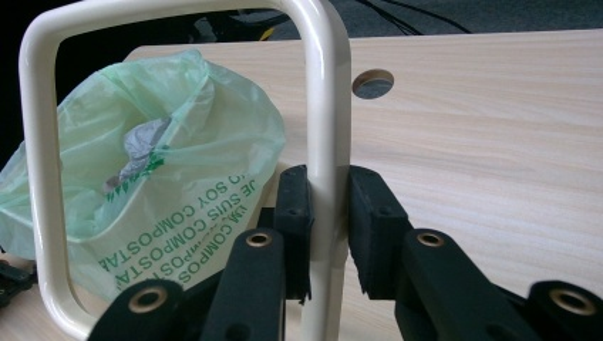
Can you tell me which is farther away, pixel column 130, row 240 or pixel column 576, row 213?
Pixel column 576, row 213.
How far apart, point to point, are pixel column 499, row 117 and the bag located at column 178, row 164?
Approximately 28.7 centimeters.
What's the depth of the bag located at column 178, row 164 in this frame?
Approximately 20.4 centimeters.
From where the camera stands, is pixel column 499, row 117 or pixel column 543, row 225 closer?
Pixel column 543, row 225.
Now find how far pixel column 142, row 232 is from pixel column 451, row 183.
Approximately 24.7 centimeters.
Now find how far pixel column 576, row 213 is from pixel column 543, row 225.
Approximately 2.4 centimeters.
